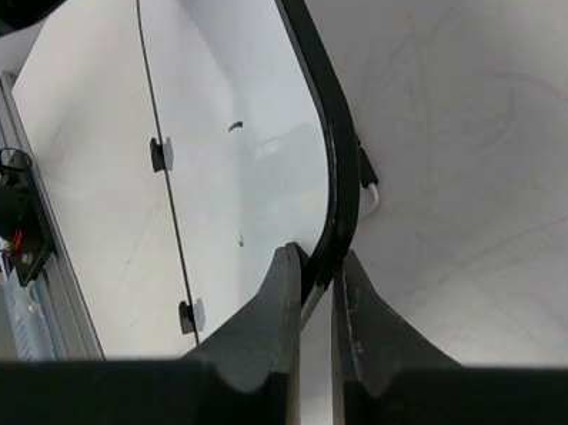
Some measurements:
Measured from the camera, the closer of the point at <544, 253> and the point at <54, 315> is the point at <544, 253>.
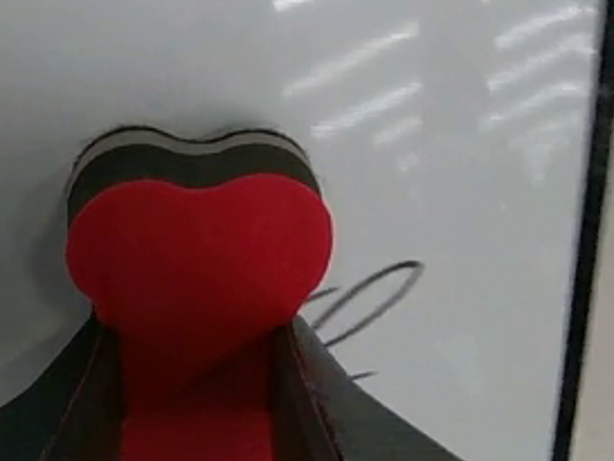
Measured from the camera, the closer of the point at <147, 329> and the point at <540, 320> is the point at <147, 329>.
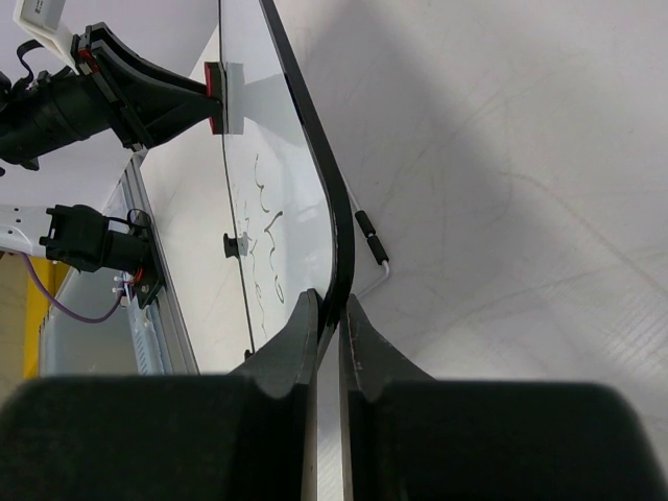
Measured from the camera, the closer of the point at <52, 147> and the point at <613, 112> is the point at <613, 112>.
